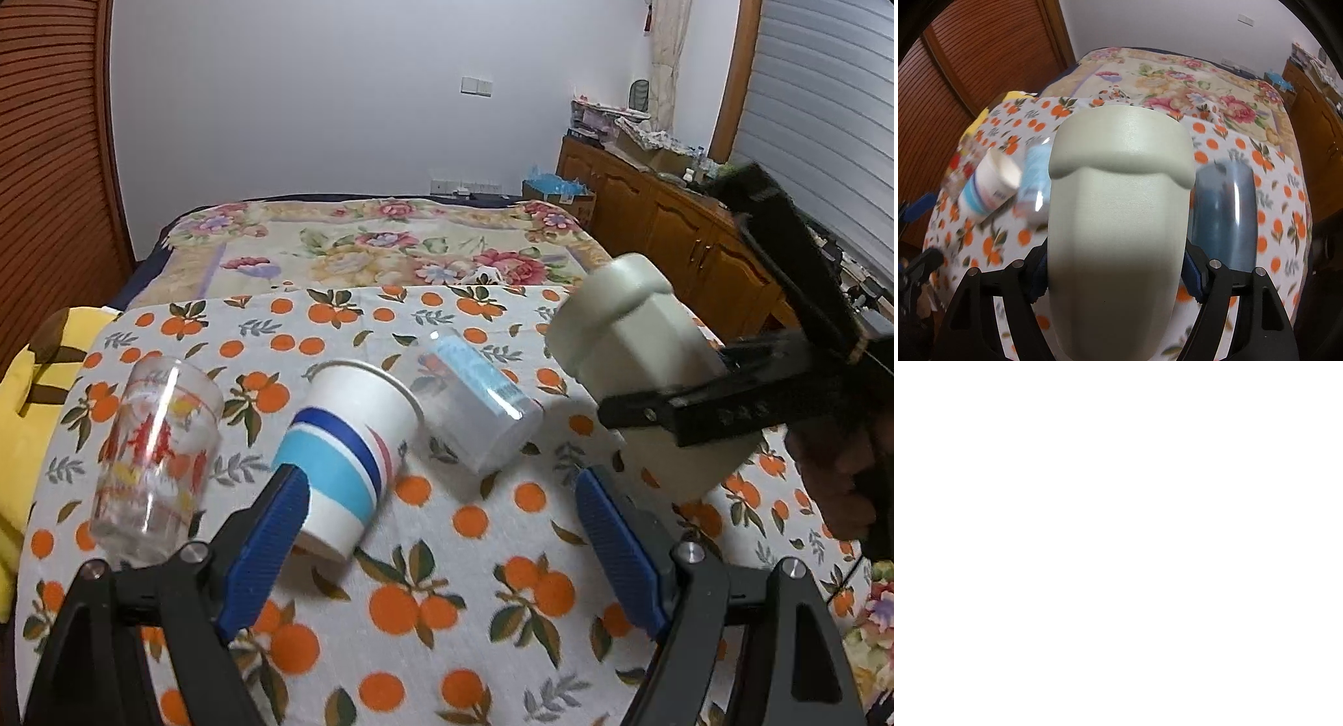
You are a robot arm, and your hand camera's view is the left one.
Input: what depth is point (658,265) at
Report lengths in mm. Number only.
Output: 1549
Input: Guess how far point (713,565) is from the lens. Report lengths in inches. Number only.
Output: 2.5
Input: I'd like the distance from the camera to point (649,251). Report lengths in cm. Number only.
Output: 158.4
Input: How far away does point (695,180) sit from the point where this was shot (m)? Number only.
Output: 1.514
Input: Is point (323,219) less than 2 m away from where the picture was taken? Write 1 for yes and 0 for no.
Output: 1
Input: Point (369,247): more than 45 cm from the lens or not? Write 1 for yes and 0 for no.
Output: 1
